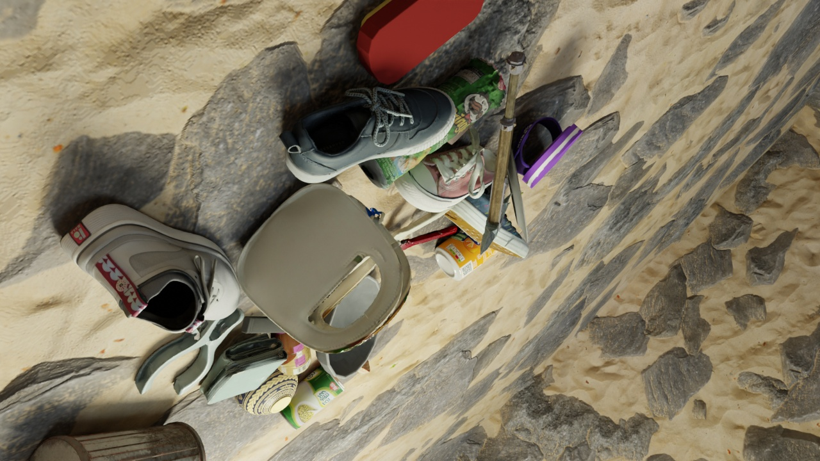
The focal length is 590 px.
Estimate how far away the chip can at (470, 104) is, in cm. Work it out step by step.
Edges: (366, 176), (500, 72)
Physical size parallel to the image plane ≈ 23.1 cm
Size in pixels = √((500 - 366)² + (176 - 72)²) = 170 px
Distance = focal length · physical size / size in pixels = 590 · 23.1 / 170 = 80.2 cm
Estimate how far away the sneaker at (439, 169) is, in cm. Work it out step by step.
Edges: (409, 203), (491, 151)
Physical size parallel to the image plane ≈ 15.0 cm
Size in pixels = √((491 - 409)² + (203 - 151)²) = 97 px
Distance = focal length · physical size / size in pixels = 590 · 15.0 / 97 = 91.2 cm
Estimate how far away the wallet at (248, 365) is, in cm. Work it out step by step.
Edges: (200, 388), (285, 351)
Physical size parallel to the image plane ≈ 14.3 cm
Size in pixels = √((285 - 200)² + (388 - 351)²) = 93 px
Distance = focal length · physical size / size in pixels = 590 · 14.3 / 93 = 90.7 cm
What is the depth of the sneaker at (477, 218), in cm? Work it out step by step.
Edges: (482, 194), (525, 257)
Physical size parallel to the image plane ≈ 13.7 cm
Size in pixels = √((525 - 482)² + (257 - 194)²) = 76 px
Distance = focal length · physical size / size in pixels = 590 · 13.7 / 76 = 106.4 cm
